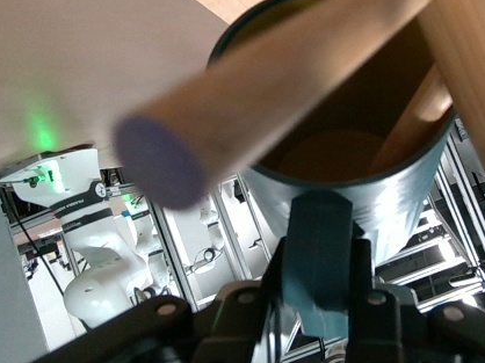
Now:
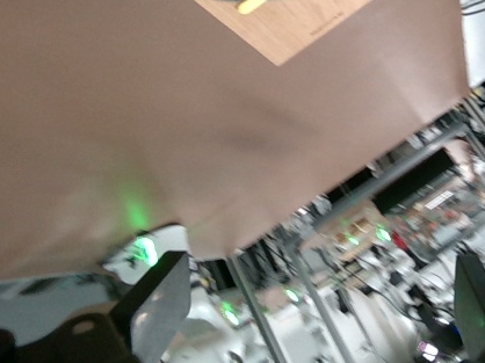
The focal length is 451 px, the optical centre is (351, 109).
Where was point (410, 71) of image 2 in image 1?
hidden
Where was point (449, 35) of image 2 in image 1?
hidden
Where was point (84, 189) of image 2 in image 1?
out of view
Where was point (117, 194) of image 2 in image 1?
[24, 127]
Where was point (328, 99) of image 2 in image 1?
hidden
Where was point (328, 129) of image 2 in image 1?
hidden
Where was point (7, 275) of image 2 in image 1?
out of view
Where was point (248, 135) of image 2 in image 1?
[188, 80]
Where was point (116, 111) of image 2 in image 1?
[37, 64]
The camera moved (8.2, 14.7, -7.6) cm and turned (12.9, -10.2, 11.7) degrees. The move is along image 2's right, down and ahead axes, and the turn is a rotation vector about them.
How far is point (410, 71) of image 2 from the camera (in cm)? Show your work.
Match in image 1: hidden, so can't triangulate
Depth: about 123.5 cm
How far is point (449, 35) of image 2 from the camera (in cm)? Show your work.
Match in image 1: hidden, so can't triangulate
Depth: about 118.0 cm
